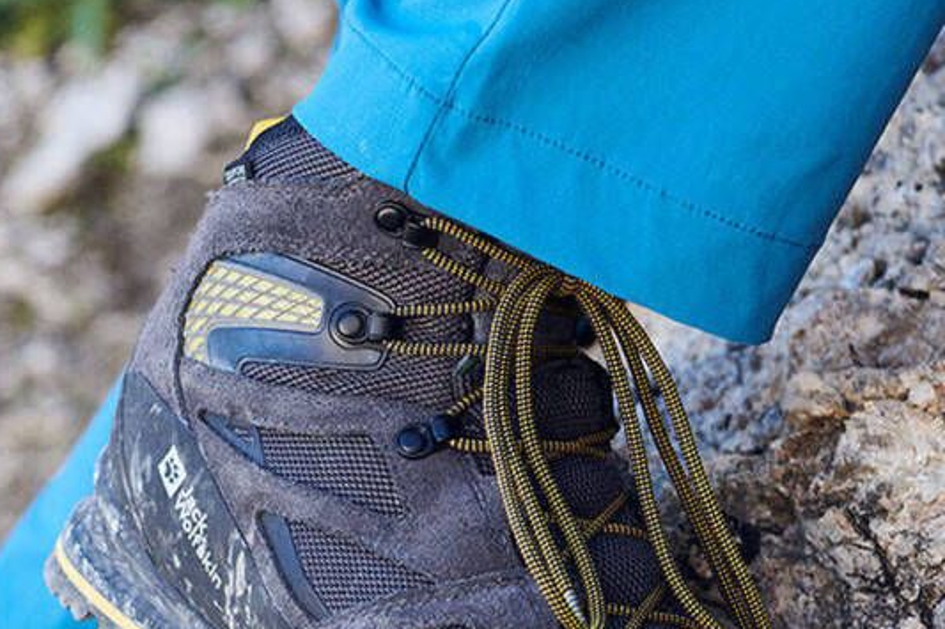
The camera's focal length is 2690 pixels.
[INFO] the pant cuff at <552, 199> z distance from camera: 84.0 cm.
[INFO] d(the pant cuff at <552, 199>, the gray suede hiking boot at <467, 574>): 12.9 cm.
